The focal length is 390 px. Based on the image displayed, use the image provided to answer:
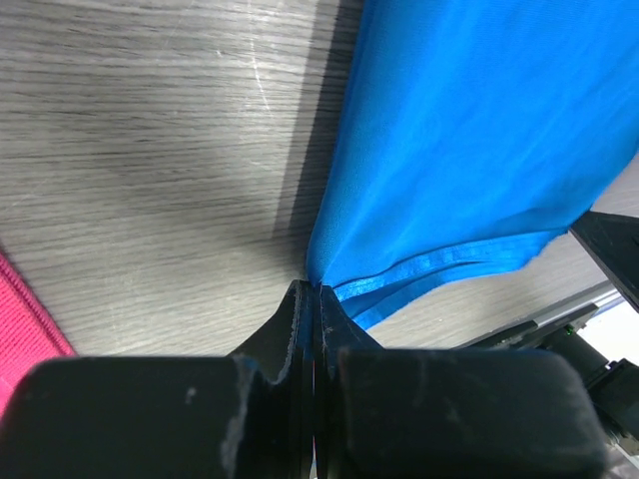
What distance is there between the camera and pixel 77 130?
89 mm

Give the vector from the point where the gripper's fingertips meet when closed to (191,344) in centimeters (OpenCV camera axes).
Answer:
(-5.0, 2.4, 1.0)

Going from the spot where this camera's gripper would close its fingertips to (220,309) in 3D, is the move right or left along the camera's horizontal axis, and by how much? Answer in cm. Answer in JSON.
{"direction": "left", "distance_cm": 3.6}

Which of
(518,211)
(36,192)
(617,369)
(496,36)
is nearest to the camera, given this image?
(36,192)

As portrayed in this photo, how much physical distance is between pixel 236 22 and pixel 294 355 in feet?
0.25

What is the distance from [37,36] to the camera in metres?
0.07

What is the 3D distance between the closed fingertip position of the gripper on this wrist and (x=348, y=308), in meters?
0.04

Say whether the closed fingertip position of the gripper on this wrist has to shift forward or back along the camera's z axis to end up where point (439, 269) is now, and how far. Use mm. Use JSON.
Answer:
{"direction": "forward", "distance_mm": 61}

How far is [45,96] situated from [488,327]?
14.56 inches

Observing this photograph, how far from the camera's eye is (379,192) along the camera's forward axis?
0.14 meters

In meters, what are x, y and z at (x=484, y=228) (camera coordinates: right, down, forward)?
(0.088, -0.007, 0.210)

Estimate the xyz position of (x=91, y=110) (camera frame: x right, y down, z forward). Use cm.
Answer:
(-5.2, -3.0, 8.8)

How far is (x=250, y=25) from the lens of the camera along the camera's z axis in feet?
0.31

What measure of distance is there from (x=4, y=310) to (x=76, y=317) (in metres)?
0.02

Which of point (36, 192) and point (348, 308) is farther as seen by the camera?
point (348, 308)

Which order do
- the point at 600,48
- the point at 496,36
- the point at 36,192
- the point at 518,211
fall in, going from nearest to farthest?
1. the point at 36,192
2. the point at 496,36
3. the point at 600,48
4. the point at 518,211

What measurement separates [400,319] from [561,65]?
0.16 m

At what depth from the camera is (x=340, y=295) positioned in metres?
0.18

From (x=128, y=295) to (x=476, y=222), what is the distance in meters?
0.16

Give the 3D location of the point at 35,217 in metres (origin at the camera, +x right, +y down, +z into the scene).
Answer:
(-0.071, -0.006, 0.097)

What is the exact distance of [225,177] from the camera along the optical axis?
118 millimetres

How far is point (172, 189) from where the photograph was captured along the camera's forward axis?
0.11m

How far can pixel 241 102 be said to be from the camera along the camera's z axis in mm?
105

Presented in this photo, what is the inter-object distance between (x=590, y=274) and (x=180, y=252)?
18.49 inches

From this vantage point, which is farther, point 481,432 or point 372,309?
point 372,309

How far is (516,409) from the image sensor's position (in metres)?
0.03
